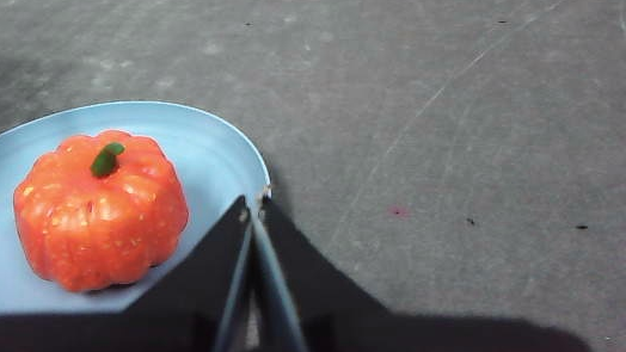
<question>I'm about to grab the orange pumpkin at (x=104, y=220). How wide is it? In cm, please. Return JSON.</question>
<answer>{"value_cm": 7.5}</answer>
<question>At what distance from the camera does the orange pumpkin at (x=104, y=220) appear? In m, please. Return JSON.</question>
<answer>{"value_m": 0.233}</answer>
